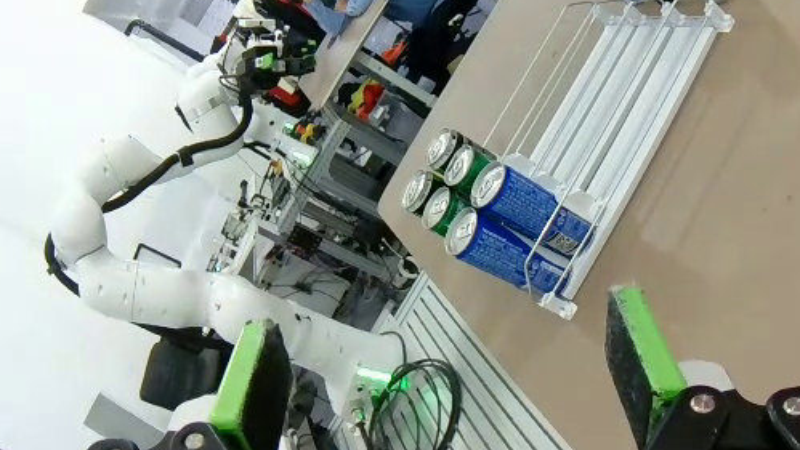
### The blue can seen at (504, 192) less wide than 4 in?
yes

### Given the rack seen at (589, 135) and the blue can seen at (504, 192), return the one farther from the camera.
The rack.

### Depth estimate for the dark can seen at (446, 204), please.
It's roughly 0.630 m from the lens.

